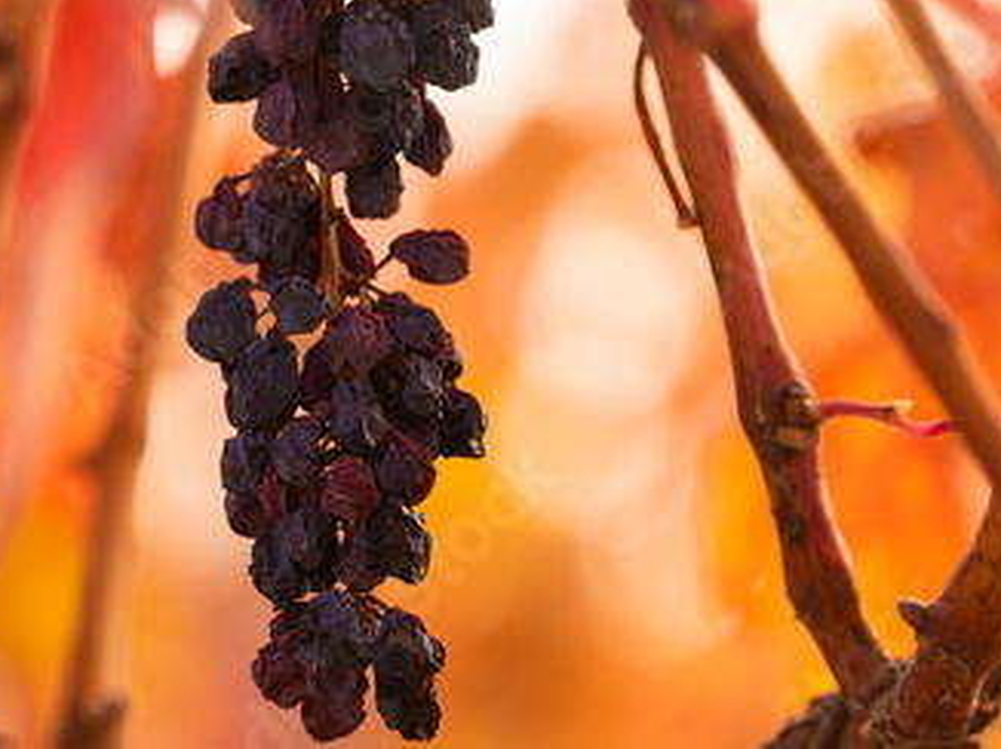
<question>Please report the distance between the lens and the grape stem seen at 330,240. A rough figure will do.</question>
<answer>37 cm</answer>
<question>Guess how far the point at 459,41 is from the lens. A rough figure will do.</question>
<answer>36 cm</answer>
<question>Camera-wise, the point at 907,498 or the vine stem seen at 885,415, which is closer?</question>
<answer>the vine stem seen at 885,415</answer>
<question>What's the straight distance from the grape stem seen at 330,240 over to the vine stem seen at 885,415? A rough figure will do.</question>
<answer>9 cm</answer>
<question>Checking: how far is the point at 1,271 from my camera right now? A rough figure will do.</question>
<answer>57 cm</answer>
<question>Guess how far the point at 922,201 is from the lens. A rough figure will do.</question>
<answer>65 cm</answer>
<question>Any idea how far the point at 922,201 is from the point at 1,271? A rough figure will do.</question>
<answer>25 cm</answer>
